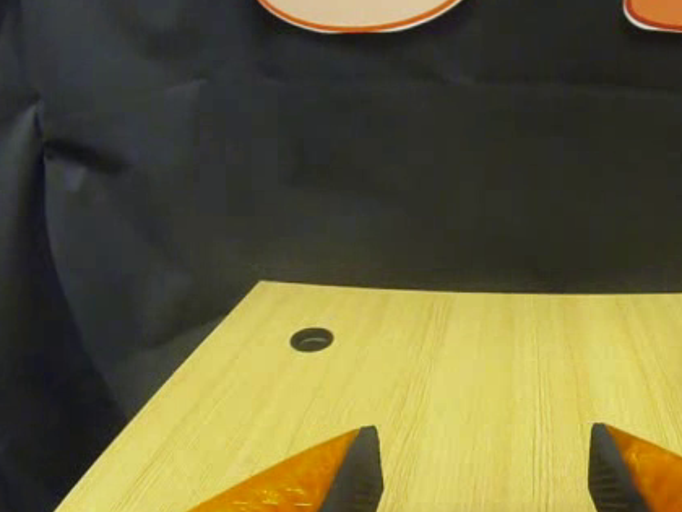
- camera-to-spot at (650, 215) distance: 20.5 in
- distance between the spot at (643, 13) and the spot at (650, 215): 10.6 in
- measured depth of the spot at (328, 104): 21.3 in
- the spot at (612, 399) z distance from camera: 19.5 in
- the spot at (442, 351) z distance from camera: 24.3 in
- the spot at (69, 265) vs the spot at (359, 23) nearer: the spot at (359, 23)
